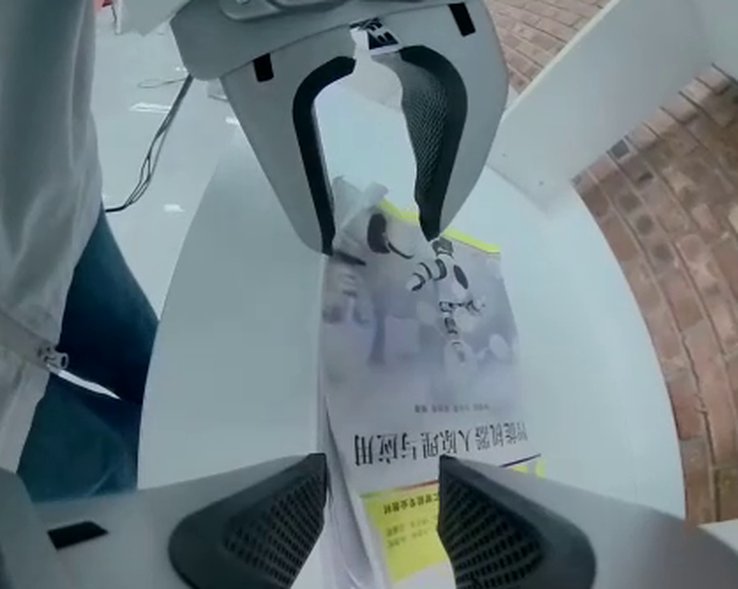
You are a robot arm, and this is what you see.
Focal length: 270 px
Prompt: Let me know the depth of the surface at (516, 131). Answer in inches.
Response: 16.7 inches

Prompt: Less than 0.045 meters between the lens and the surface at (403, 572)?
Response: No

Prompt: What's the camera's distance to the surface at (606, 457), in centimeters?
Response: 22.7 centimeters

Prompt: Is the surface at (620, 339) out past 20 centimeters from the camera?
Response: Yes

